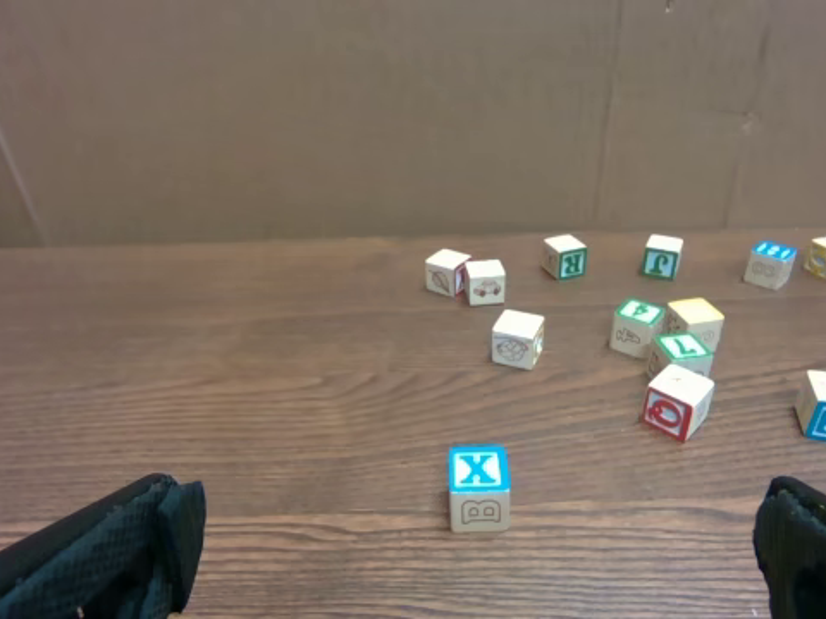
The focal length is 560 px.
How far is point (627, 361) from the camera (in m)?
0.405
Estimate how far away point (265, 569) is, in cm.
26.6
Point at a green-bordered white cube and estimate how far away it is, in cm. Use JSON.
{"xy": [637, 317], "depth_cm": 39.9}
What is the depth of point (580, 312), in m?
0.467
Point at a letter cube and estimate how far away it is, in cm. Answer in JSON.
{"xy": [477, 463], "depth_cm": 28.0}
